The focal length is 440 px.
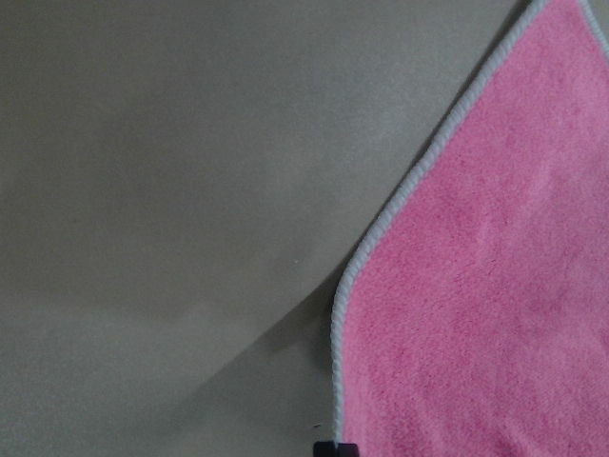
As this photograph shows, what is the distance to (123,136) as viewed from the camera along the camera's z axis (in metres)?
0.148

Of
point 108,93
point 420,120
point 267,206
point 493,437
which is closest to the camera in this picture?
point 108,93

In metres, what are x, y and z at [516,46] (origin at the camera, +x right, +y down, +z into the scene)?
(0.102, -0.089, 0.212)

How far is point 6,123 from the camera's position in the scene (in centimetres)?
13.3

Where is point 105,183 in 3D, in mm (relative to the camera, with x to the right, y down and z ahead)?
(-67, -16, 149)

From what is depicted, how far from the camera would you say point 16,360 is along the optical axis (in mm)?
150

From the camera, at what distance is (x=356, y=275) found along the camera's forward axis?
20.3 centimetres

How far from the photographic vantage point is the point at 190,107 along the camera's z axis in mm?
155

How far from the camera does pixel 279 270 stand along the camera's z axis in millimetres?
186

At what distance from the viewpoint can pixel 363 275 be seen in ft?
0.669

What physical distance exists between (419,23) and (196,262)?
0.445ft

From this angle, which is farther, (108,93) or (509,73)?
(509,73)

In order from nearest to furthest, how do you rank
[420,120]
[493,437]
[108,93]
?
[108,93] < [420,120] < [493,437]

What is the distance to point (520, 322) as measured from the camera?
0.850ft

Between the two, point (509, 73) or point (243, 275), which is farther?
point (509, 73)

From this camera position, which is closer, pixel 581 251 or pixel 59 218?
pixel 59 218

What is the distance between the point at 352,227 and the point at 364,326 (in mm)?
49

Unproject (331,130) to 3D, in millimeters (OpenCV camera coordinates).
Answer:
(11, -41, 181)

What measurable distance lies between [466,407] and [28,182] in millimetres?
243

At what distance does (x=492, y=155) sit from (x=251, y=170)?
0.409 ft

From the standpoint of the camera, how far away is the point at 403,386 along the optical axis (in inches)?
8.90

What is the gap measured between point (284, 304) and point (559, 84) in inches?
7.18

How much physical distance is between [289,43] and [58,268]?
114 millimetres
